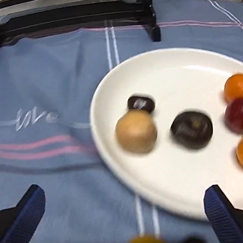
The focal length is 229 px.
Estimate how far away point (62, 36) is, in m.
0.436
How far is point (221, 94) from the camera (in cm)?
29.3
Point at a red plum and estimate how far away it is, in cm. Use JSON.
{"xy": [242, 114], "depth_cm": 22.8}
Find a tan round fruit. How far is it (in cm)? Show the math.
Position in the image: (136, 134)
Endpoints: (134, 153), (138, 110)
Apparent size = sqrt((138 - 134)**2 + (153 - 110)**2) = 43 px
True size ~ 4.4 cm
Depth = focal length * true size / apparent size = 229 * 4.4 / 43 = 23.4 cm
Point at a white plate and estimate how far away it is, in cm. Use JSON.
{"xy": [175, 186], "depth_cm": 20.8}
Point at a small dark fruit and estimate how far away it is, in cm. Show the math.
Position in the image: (140, 104)
Endpoints: (127, 101), (154, 106)
Apparent size = sqrt((154 - 127)**2 + (106 - 101)**2) = 27 px
True size ~ 3.1 cm
Depth = focal length * true size / apparent size = 229 * 3.1 / 27 = 26.3 cm
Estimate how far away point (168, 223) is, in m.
0.184
